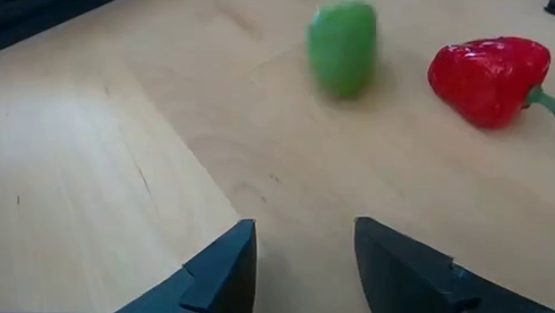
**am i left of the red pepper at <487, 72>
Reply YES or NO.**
YES

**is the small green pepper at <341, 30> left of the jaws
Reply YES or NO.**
NO

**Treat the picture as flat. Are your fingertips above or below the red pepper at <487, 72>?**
below

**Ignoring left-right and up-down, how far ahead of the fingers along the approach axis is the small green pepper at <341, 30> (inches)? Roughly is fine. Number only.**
2

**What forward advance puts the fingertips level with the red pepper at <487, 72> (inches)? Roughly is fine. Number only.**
1

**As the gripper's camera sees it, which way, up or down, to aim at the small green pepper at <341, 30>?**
up

